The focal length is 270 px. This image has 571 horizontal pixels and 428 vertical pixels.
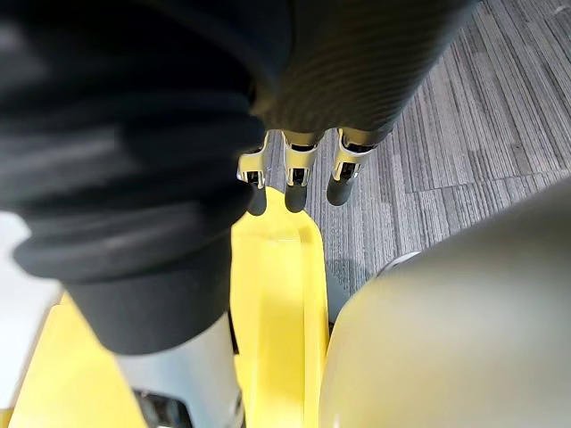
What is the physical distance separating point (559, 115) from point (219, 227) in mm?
843

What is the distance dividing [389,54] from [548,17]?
106.5 centimetres

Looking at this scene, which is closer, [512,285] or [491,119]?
[512,285]

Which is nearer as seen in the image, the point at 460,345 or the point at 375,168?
the point at 460,345

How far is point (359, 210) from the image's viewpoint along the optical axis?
2.143 feet

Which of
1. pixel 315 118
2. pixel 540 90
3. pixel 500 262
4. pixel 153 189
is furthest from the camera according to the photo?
pixel 540 90

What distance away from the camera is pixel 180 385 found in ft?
0.202

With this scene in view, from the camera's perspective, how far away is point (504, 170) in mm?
567

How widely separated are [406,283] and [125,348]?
0.119 meters

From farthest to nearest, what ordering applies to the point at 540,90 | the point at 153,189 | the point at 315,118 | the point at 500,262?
the point at 540,90 → the point at 500,262 → the point at 315,118 → the point at 153,189

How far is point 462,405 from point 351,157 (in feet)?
0.342

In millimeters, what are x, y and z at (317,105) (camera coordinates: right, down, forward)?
(10, -32, 72)

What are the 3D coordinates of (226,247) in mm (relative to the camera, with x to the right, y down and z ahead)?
(-12, 5, 61)

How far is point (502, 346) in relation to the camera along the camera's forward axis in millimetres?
88

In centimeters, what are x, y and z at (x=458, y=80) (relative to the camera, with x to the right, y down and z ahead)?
(47.0, -38.0, 70.2)

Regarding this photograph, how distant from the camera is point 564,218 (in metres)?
0.089

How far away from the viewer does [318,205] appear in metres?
0.706

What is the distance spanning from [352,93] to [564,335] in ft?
0.302

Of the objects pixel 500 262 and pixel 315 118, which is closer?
pixel 315 118

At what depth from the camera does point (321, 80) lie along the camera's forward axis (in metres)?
0.062

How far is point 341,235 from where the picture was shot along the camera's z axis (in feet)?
2.118

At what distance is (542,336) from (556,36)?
0.988 m

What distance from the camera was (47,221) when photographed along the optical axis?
0.043m
